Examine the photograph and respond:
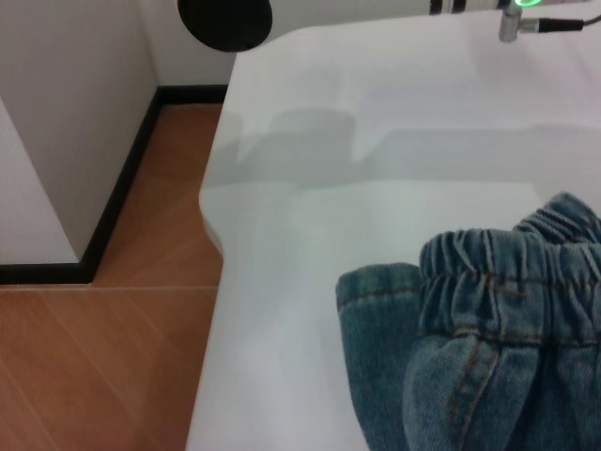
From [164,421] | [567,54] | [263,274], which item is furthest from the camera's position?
[164,421]

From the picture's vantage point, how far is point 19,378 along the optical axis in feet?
3.381

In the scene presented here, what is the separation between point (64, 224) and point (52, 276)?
14.4 centimetres

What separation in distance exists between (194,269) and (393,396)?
3.306ft

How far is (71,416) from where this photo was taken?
968 millimetres

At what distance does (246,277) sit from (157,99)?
1445mm

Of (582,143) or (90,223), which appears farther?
(90,223)

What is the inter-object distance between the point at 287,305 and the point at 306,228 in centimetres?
5.7

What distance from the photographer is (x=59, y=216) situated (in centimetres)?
109.3

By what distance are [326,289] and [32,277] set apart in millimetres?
1071

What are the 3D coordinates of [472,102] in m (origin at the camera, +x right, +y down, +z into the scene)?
(0.121, -0.090, 0.417)

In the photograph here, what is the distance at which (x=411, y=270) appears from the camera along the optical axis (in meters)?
0.245

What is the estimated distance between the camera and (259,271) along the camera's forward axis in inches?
12.05

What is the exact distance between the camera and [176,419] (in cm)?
95.2

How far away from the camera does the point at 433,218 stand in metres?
0.330

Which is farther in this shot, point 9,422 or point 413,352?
point 9,422

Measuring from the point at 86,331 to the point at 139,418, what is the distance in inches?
9.22

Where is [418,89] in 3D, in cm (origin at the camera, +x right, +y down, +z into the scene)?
(8.5, -10.4, 43.5)

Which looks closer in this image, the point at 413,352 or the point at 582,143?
the point at 413,352

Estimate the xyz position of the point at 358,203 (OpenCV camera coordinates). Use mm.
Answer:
(31, -14, 342)

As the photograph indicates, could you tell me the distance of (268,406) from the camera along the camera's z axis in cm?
24.8

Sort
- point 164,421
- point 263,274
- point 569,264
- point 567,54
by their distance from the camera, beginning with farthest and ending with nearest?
point 164,421 > point 567,54 > point 263,274 > point 569,264

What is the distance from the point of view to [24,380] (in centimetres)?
102.6
